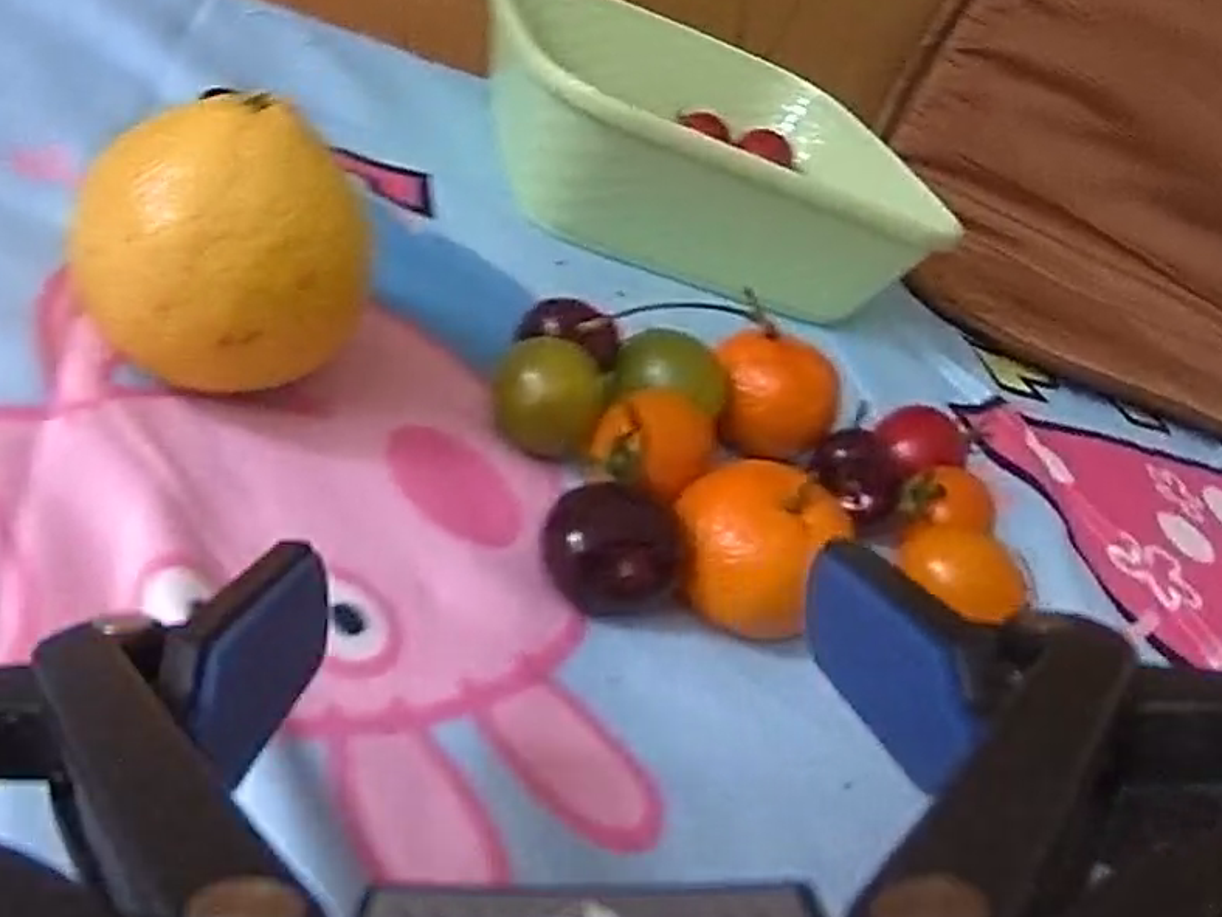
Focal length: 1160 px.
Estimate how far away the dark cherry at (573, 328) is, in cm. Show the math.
True span ≈ 2.5 cm
Edge pixels: (526, 312), (620, 344)
Apparent span = √((620 - 526)² + (344 - 312)²) = 99 px
Depth = focal length × true span / apparent span = 1160 × 2.5 / 99 = 29.3 cm
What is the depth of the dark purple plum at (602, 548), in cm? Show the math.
True span ≈ 3.0 cm
Edge pixels: (540, 548), (684, 548)
Apparent span = 684 - 540 = 144 px
Depth = focal length × true span / apparent span = 1160 × 3.0 / 144 = 24.2 cm
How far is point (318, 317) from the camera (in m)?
0.23
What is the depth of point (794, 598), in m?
0.23
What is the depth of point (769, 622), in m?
0.24
